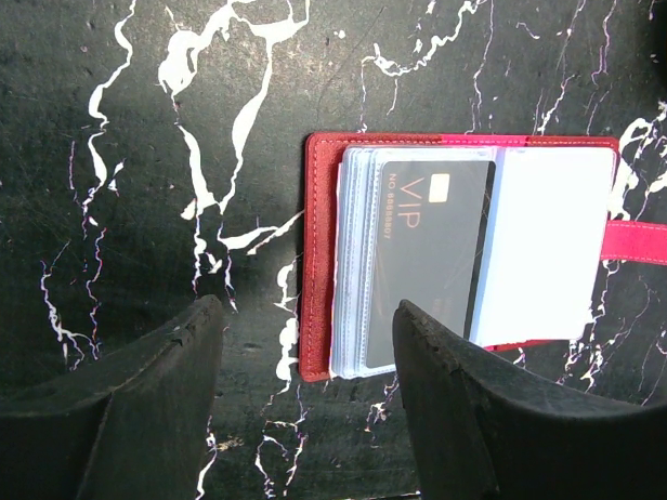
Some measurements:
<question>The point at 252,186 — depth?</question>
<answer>about 17.1 centimetres</answer>
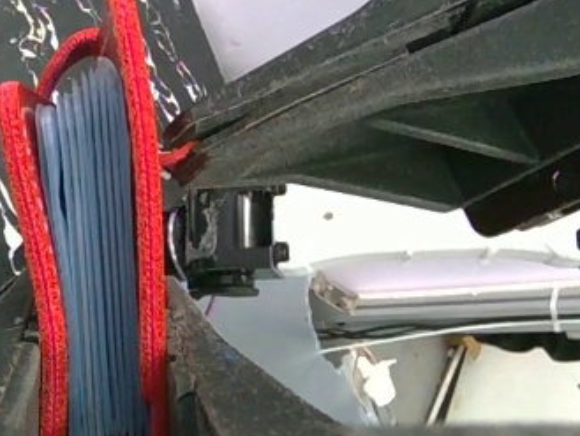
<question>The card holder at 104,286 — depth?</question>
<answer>about 10.2 centimetres</answer>
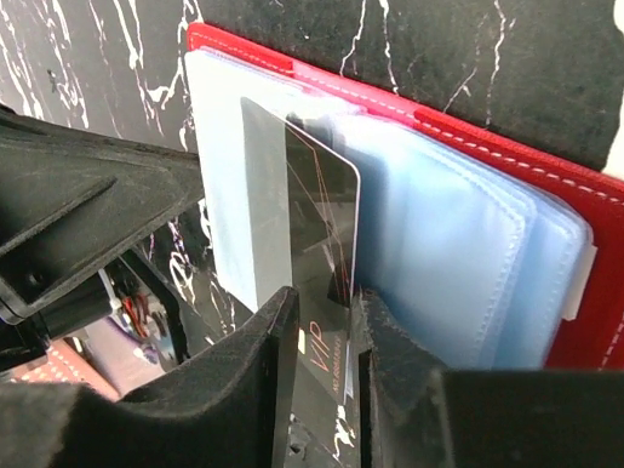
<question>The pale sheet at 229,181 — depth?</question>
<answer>about 16.9 centimetres</answer>
